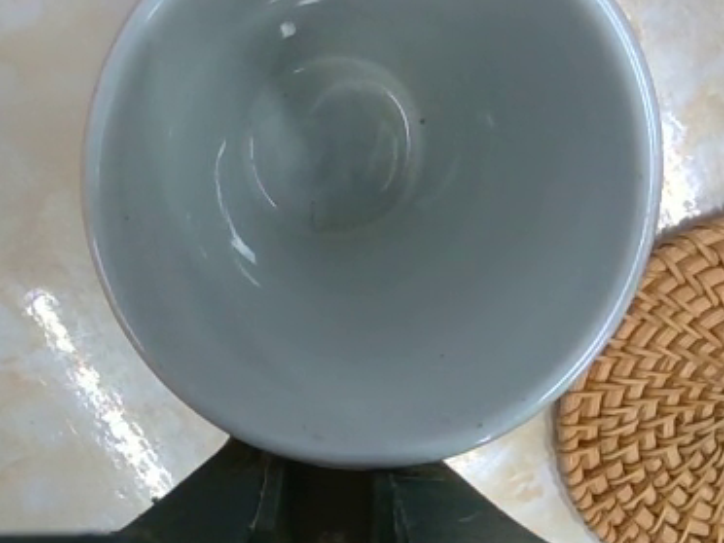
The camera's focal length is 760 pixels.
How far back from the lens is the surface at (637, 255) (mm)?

93 mm

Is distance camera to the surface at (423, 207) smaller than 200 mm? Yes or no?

Yes

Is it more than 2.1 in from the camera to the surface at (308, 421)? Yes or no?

Yes

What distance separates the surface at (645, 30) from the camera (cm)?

18.2 cm

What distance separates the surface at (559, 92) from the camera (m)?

0.096 m

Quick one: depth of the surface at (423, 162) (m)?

0.119 m

